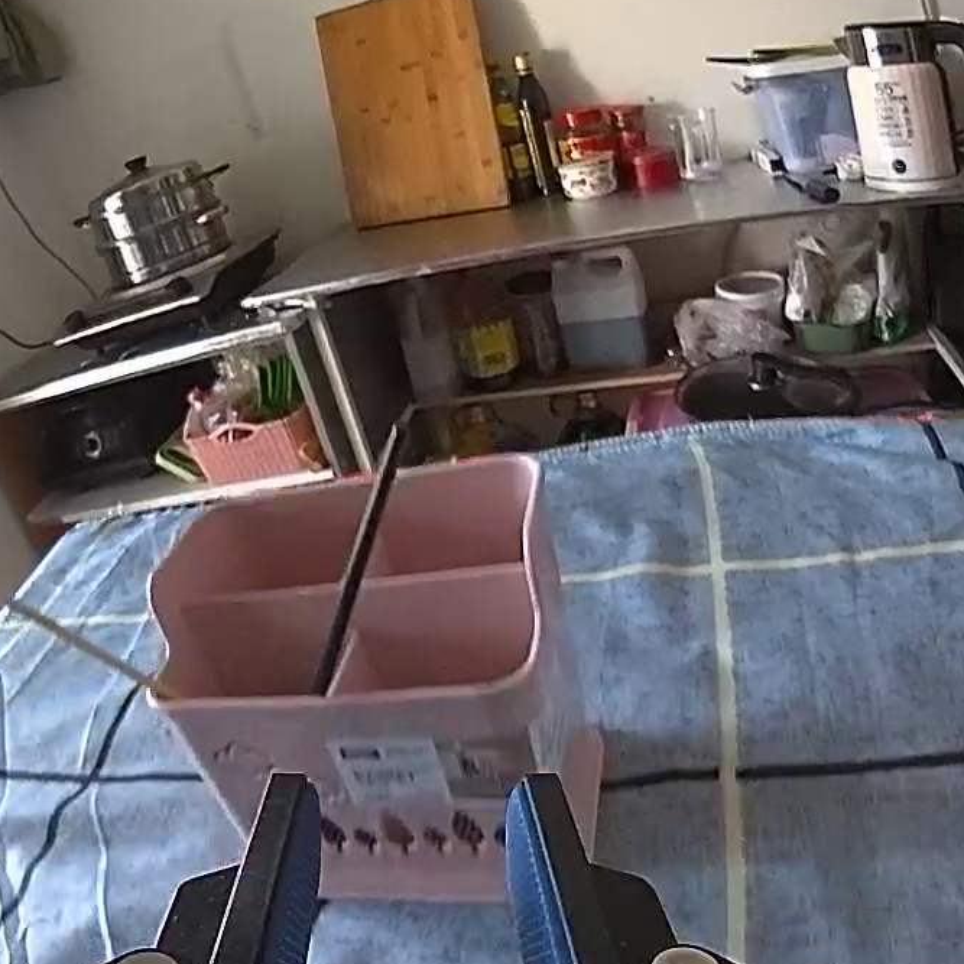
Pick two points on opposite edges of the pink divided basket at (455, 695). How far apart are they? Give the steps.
True span ≈ 17.1 cm
Edges: (337, 483), (409, 898)
Span in pixels = √((409 − 337)² + (898 − 483)²) = 421 px
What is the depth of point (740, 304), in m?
1.424
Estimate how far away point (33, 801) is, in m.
0.461
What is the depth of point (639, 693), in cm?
40.5
